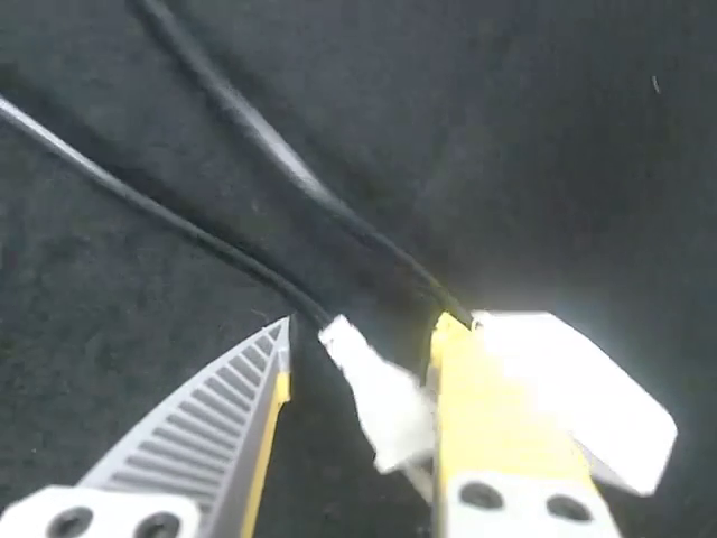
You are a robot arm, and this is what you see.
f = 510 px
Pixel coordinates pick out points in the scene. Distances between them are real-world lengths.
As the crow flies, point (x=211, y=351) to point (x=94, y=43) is 7.5 cm.
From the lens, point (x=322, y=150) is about 12.2 cm away.
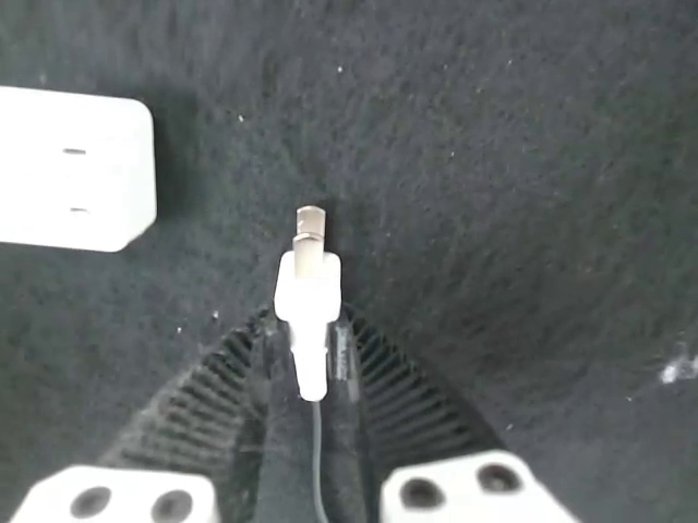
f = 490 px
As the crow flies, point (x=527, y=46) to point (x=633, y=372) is 8.8 cm.
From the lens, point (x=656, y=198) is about 11.3 cm away.
